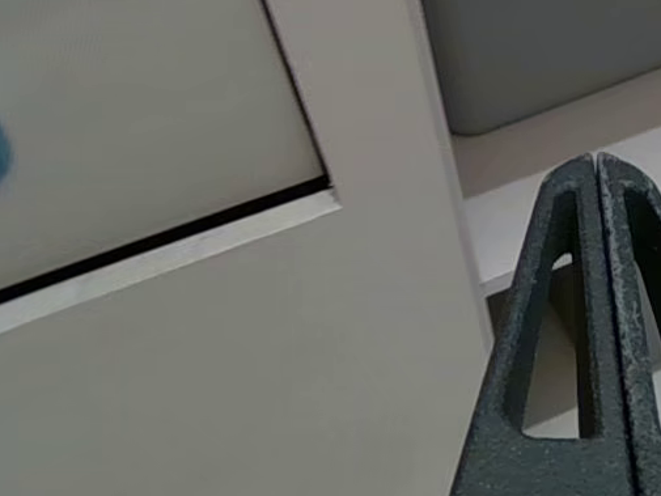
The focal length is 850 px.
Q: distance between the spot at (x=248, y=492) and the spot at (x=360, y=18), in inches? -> 13.4 in
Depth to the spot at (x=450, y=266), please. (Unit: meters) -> 0.467 m
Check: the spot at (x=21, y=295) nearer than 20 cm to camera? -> no
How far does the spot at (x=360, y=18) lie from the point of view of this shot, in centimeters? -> 34.3 cm
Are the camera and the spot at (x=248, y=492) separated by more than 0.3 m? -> yes
